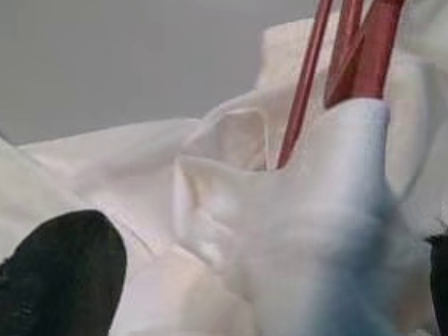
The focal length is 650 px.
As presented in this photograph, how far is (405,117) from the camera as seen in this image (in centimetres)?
27.4

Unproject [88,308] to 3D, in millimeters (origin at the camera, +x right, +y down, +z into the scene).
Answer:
(-17, 17, 80)

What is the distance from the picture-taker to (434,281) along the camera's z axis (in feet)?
0.32

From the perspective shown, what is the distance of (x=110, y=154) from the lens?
0.41m

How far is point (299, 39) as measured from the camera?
0.35 meters

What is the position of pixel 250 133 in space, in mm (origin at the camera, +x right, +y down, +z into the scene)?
(12, -16, 304)

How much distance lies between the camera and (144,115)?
1.345ft

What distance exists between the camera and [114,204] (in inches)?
15.03

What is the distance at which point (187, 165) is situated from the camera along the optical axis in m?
0.28

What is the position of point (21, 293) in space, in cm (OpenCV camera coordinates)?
(-2.3, 1.4, 7.2)

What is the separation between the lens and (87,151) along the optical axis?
42.8 centimetres

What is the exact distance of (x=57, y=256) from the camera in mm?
83
